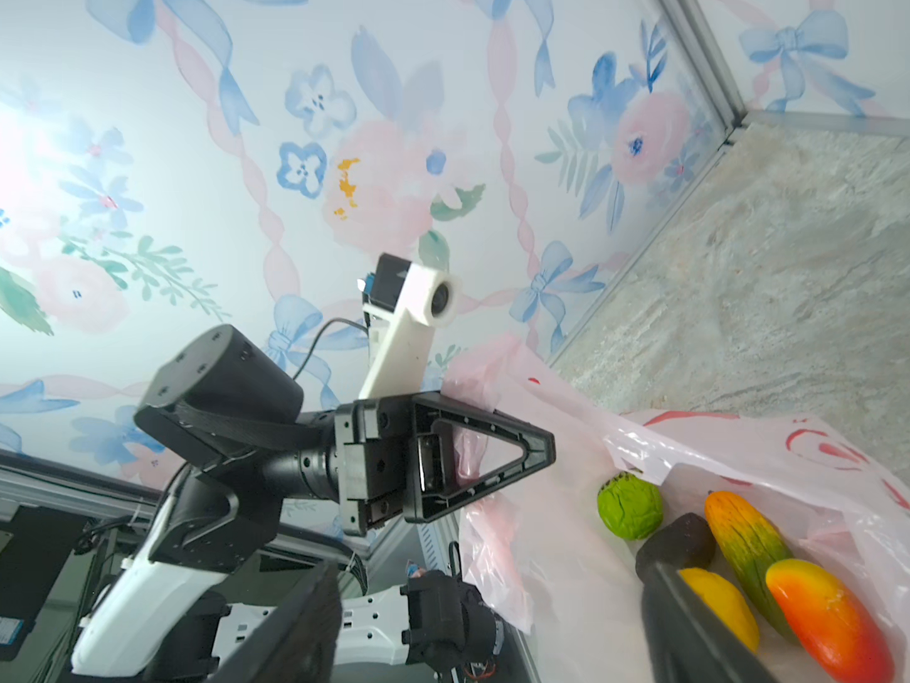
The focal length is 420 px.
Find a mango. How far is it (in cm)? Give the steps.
Pixel: (835, 627)
Endpoints: (803, 645), (863, 605)
Size in the image = √((863 - 803)² + (645 - 605)²) = 72 px
Real size ≈ 4.8 cm
Distance from the camera = focal length · real size / size in the image = 420 · 4.8 / 72 = 28.0 cm
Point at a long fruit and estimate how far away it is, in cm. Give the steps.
Pixel: (751, 543)
Endpoints: (736, 576), (788, 548)
Size in the image = √((788 - 736)² + (576 - 548)²) = 59 px
Real size ≈ 4.8 cm
Distance from the camera = focal length · real size / size in the image = 420 · 4.8 / 59 = 34.2 cm
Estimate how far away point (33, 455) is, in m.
0.571
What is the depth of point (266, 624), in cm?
7.4
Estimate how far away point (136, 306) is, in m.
0.521
